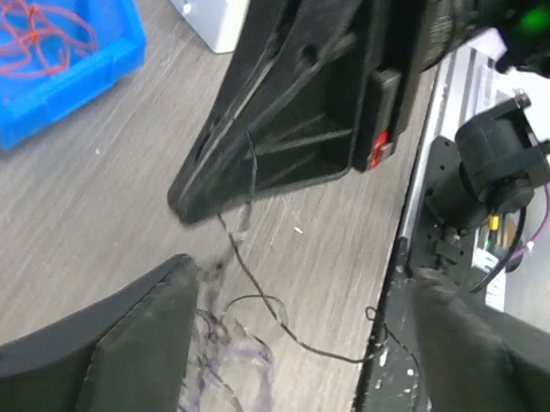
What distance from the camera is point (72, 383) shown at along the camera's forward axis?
75mm

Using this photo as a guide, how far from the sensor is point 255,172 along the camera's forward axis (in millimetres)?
206

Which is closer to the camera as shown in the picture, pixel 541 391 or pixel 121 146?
pixel 541 391

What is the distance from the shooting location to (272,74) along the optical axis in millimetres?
187

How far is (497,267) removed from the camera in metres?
0.491

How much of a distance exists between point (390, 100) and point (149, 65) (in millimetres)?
374

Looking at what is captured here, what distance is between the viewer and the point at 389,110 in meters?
0.209

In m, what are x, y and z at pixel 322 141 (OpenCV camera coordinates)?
(0.020, -0.027, 0.211)

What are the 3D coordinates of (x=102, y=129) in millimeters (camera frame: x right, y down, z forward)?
(-156, -70, 468)

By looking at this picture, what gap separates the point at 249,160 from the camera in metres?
0.199

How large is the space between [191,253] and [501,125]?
0.296 m

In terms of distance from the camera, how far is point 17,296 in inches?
14.89

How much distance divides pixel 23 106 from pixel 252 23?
0.879 ft

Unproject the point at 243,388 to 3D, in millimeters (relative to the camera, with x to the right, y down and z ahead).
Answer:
(-24, 144, 393)

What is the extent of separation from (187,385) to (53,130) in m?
0.250

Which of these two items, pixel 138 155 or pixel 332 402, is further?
pixel 138 155

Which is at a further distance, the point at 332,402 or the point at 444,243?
the point at 444,243

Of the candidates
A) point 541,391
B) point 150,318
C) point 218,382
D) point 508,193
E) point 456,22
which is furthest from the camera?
point 508,193

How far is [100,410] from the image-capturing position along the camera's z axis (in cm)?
8.1

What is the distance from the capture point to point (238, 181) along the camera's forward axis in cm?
20.3

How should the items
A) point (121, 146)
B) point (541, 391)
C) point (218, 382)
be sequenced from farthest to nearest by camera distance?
point (121, 146) → point (218, 382) → point (541, 391)

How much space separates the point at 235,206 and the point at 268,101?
47 millimetres

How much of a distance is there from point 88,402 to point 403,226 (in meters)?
0.474
